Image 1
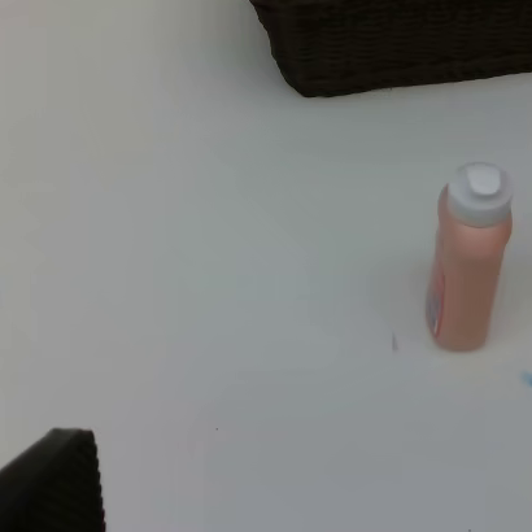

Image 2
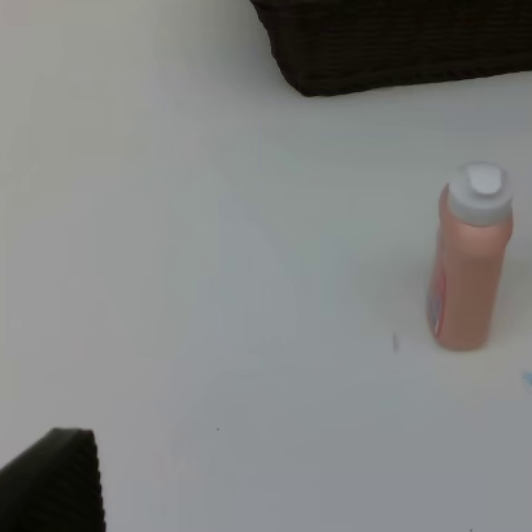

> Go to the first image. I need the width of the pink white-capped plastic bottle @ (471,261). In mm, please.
31
